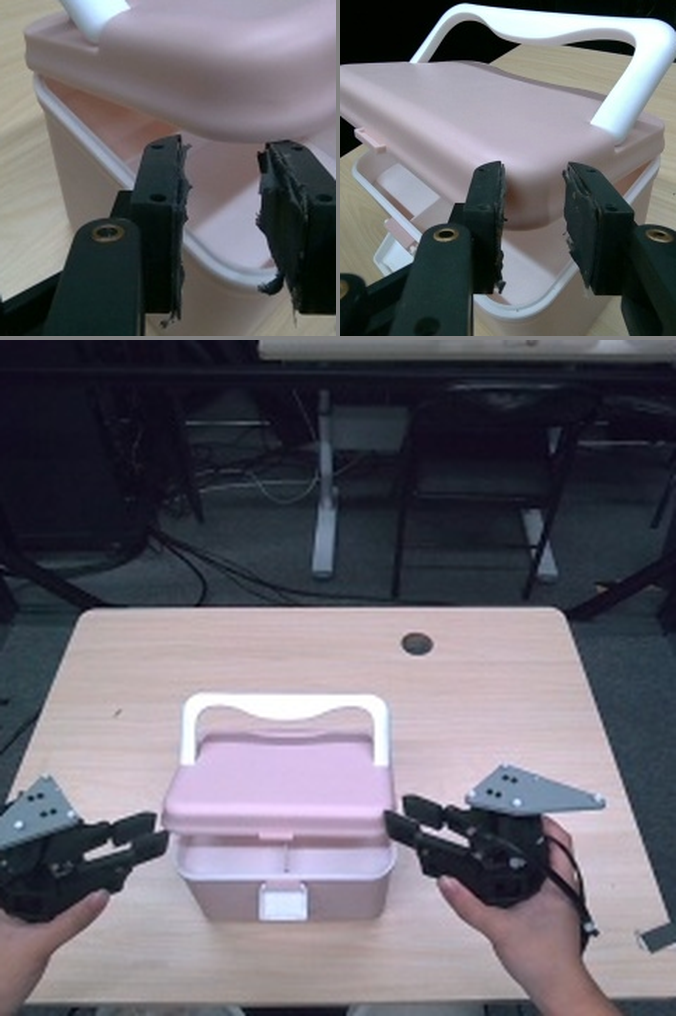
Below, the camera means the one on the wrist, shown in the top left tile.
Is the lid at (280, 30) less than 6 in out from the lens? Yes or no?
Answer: Yes.
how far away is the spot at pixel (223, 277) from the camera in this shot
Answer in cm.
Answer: 14.1 cm from the camera.
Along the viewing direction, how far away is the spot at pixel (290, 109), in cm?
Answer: 10.2 cm or so.
